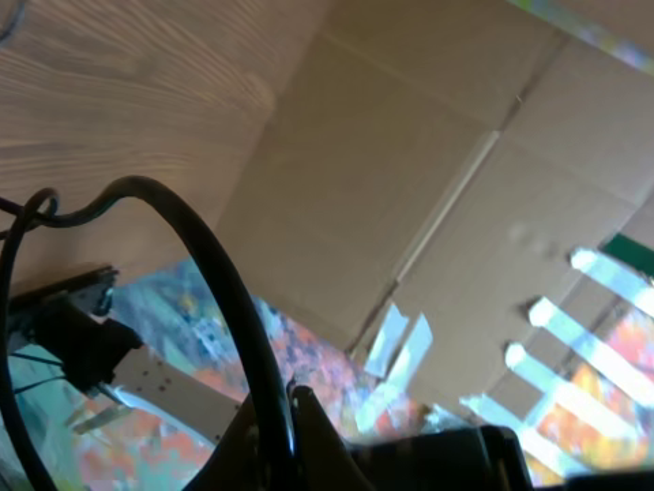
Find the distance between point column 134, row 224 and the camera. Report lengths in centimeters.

Depth: 67.6 cm.

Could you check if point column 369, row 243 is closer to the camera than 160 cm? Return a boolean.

true

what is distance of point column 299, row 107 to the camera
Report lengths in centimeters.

It's 99.4 cm away.

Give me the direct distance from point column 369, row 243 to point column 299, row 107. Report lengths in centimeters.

Around 34.7 cm, point to point.

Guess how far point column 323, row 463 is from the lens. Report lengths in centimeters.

6.1 cm or so.

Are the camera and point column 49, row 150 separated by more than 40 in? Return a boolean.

false

